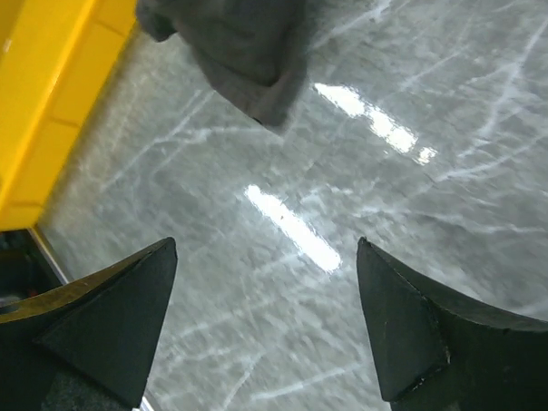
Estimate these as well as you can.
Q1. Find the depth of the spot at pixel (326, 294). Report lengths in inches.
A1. 12.0 in.

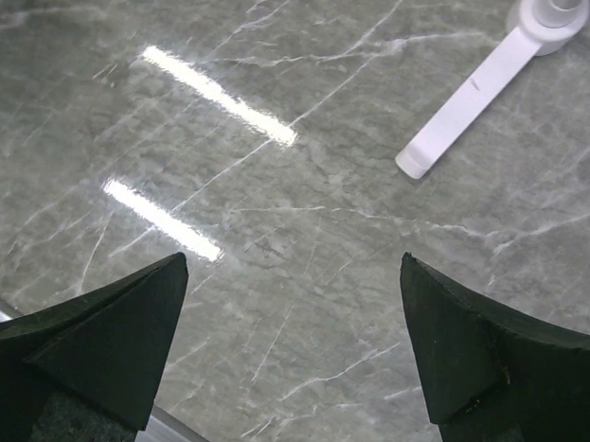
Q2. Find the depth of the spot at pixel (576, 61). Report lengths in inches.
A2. 13.1 in.

